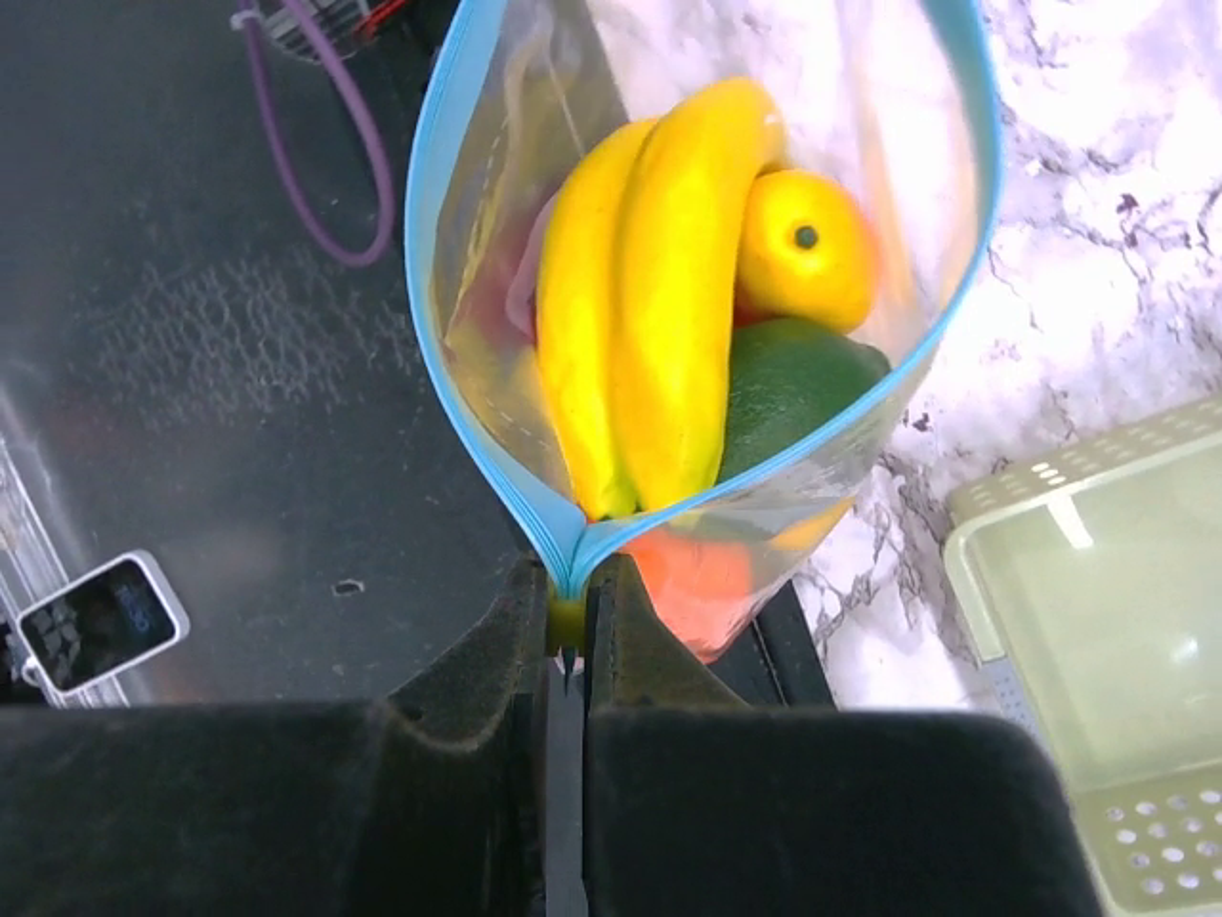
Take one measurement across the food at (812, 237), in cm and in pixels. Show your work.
Real span ≈ 4.3 cm
Endpoints: (799, 316), (822, 178)
Span in the image = √((822 - 799)² + (316 - 178)²) = 140 px
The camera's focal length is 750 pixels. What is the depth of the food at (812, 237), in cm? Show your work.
Depth = focal length × real span / span in the image = 750 × 4.3 / 140 = 23.0 cm
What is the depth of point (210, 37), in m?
0.452
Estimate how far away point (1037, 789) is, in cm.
3.2
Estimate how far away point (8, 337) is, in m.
0.549
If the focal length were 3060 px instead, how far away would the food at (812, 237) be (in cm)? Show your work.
Depth = focal length × real span / span in the image = 3060 × 4.3 / 140 = 94.0 cm
